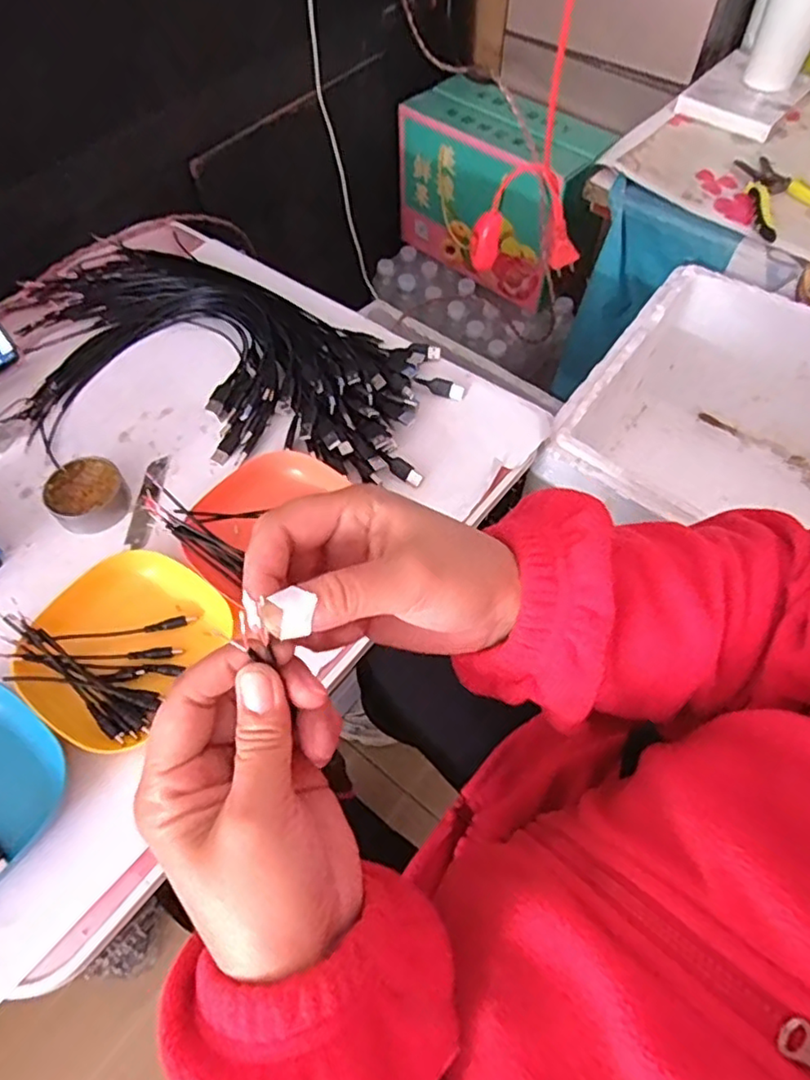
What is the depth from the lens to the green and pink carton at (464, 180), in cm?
107.5
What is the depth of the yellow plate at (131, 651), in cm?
47.8
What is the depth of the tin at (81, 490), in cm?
55.0
